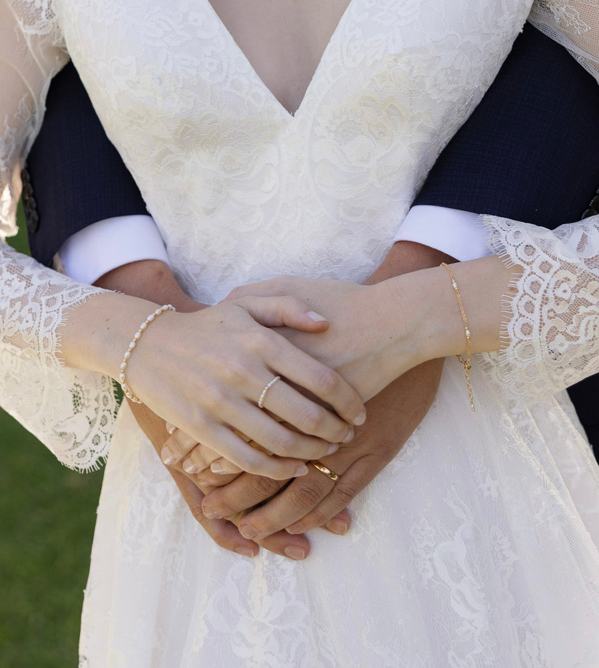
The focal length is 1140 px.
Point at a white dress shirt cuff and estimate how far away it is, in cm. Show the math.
Pixel: (109, 247)
Edges: (54, 263), (158, 232)
Span in the image = sqrt((158 - 54)^2 + (263 - 232)^2) = 109 px
True span: about 8.0 cm
Distance = focal length * true span / span in the image = 1140 * 8.0 / 109 = 83.7 cm
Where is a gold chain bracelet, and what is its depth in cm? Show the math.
Pixel: (467, 335)
Edges: (446, 263), (474, 410)
Span in the image = sqrt((474 - 446)^2 + (410 - 263)^2) = 150 px
True span: about 10.0 cm
Distance = focal length * true span / span in the image = 1140 * 10.0 / 150 = 76.0 cm
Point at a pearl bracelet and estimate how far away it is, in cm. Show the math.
Pixel: (132, 348)
Edges: (123, 392), (164, 304)
Span in the image = sqrt((164 - 123)^2 + (392 - 304)^2) = 97 px
True span: about 6.5 cm
Distance = focal length * true span / span in the image = 1140 * 6.5 / 97 = 76.4 cm
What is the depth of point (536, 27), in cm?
79.5
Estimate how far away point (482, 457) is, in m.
0.785
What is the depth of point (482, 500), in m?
0.775
